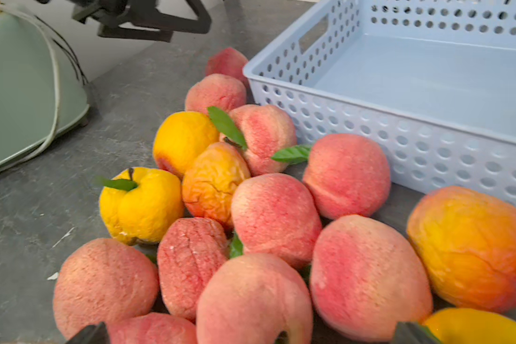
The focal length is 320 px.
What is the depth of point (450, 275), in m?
0.177
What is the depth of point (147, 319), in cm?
19.2
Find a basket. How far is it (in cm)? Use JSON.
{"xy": [439, 62], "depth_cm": 37.7}
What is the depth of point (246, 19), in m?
0.633
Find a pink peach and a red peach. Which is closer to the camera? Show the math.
Pink peach: pixel (107, 285), depth ≈ 21.4 cm
Red peach: pixel (254, 303), depth ≈ 16.3 cm
Comparison: 16.3 < 21.4
Closer: red peach
